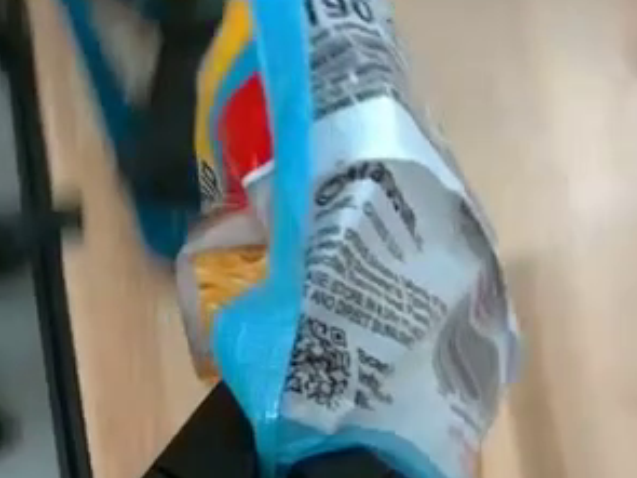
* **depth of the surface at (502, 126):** 386mm
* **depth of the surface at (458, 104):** 389mm
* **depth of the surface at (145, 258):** 391mm
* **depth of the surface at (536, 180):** 381mm
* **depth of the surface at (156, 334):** 386mm
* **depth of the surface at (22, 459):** 1188mm
